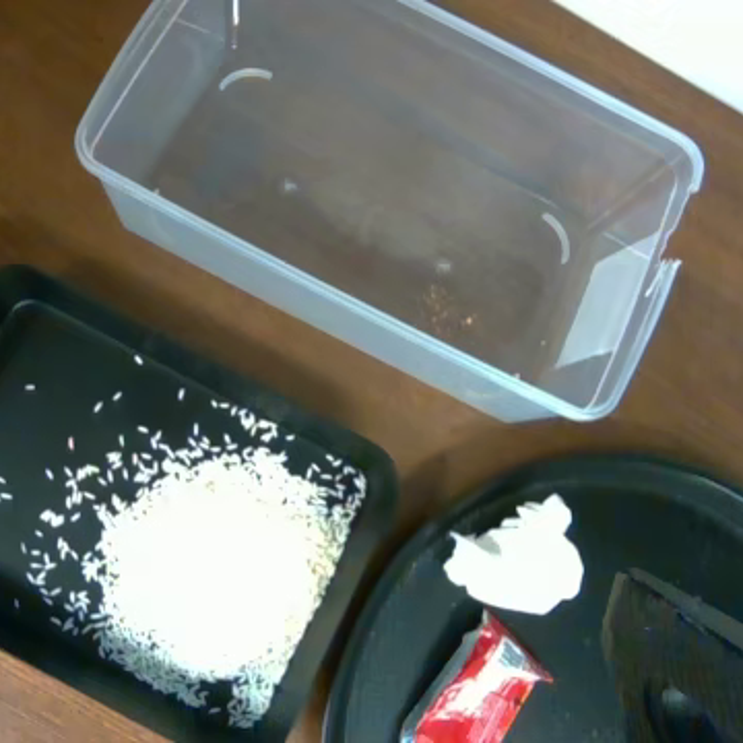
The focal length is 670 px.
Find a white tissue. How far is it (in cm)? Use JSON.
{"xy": [517, 564], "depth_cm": 38.0}
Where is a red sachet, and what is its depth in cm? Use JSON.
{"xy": [465, 711], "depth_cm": 38.3}
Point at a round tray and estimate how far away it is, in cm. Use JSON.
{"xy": [667, 523], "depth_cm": 43.2}
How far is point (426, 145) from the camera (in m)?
0.475
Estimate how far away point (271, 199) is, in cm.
45.6
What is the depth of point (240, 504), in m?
0.407
